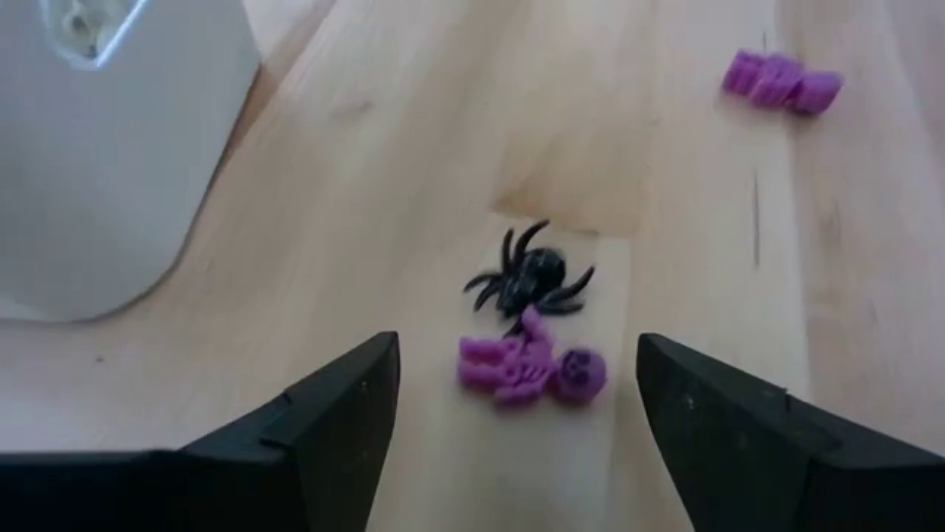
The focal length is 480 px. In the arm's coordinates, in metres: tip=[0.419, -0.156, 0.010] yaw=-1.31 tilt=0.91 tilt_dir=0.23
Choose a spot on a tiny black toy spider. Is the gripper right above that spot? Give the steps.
Tiny black toy spider: pixel (529, 278)
Where the gripper would land: (520, 355)
Error right in the image ≈ 0.004 m
Error up in the image ≈ 0.023 m
Image right, in the arm's axes = (cos(yaw), sin(yaw)) = (cos(-1.31), sin(-1.31)) = (0.258, -0.966)
Image up, in the arm's axes = (-sin(yaw), cos(yaw)) = (0.966, 0.258)
Move = error right · image right + error up · image up = 0.004 · (0.258, -0.966) + 0.023 · (0.966, 0.258) = (0.023, 0.002) m
Goal = tip + move = (0.419, -0.156) + (0.023, 0.002) = (0.442, -0.154) m
Distance to move = √(0.023² + 0.002²) = 0.023 m
Lined up (within 0.02 m)? 0.023 ≥ 0.02, so no
